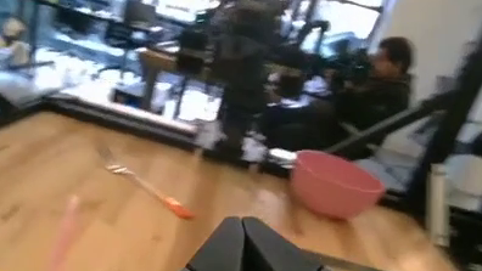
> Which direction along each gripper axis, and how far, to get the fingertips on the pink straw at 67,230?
Left 161 mm, down 150 mm and forward 277 mm
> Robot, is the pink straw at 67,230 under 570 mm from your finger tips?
Yes
